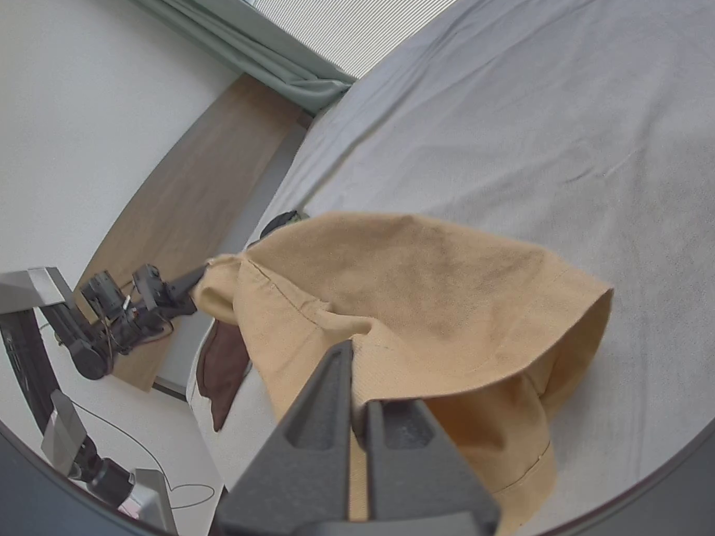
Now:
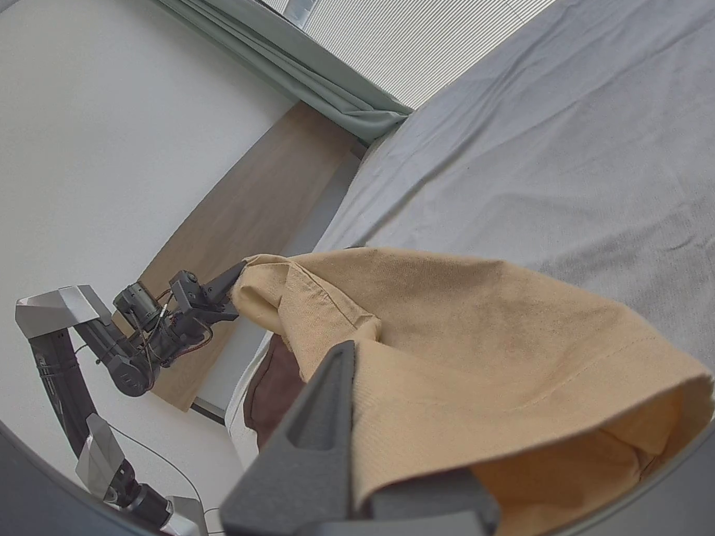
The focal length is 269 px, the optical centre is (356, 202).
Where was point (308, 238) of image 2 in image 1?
[253, 211]
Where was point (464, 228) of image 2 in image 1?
[385, 182]
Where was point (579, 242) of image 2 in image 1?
[481, 182]
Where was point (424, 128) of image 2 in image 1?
[364, 95]
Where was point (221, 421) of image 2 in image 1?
[182, 398]
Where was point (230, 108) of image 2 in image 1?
[173, 83]
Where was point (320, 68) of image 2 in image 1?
[263, 39]
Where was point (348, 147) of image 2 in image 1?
[294, 118]
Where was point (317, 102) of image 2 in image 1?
[261, 74]
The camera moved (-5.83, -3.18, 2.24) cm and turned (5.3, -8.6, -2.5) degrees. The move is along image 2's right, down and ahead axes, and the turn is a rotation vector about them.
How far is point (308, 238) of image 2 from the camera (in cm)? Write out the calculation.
Same point in image 1: (253, 211)
Lens distortion: small
With the camera's turn undone = (253, 211) rotated by (-5.3, 8.6, 2.5) degrees = (296, 232)
Disparity in x = 296 - 308 = -12 px
Pixels from centre = 296 - 356 = -60 px
Depth = (focal length × move right - pixels from centre × move ahead) / disparity = (269 × (-5.83) - (-60) × 2.24) / (-12) = (-1568.27 - (-134.4)) / (-12) = -1433.87 / (-12) = 119.5 cm
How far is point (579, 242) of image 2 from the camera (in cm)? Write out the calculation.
Same point in image 1: (481, 182)
Lens distortion: too large to triangulate
Estimated depth ≈ 23.2 cm
